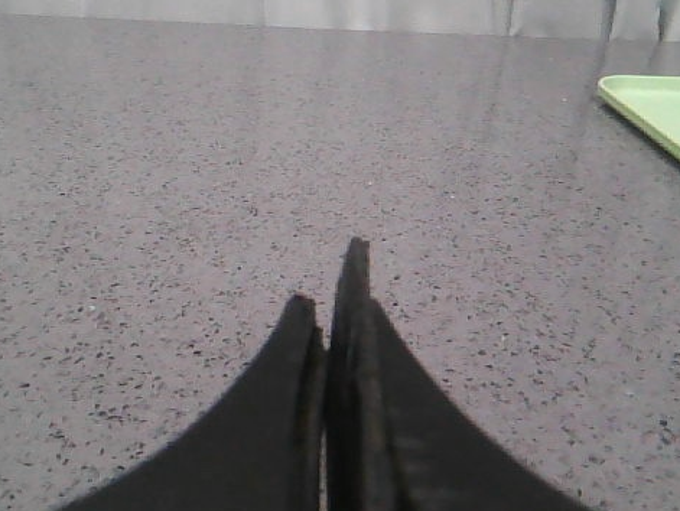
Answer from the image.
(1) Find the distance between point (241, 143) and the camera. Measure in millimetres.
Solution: Looks like 427 mm.
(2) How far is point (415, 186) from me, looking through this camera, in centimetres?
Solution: 38.3 cm, roughly.
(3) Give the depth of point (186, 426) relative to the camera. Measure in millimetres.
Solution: Its depth is about 219 mm.
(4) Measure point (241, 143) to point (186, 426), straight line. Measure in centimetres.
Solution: I get 24.0 cm.
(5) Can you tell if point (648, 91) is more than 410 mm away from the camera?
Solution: Yes
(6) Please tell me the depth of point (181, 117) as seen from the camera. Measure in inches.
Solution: 18.2 in, roughly.
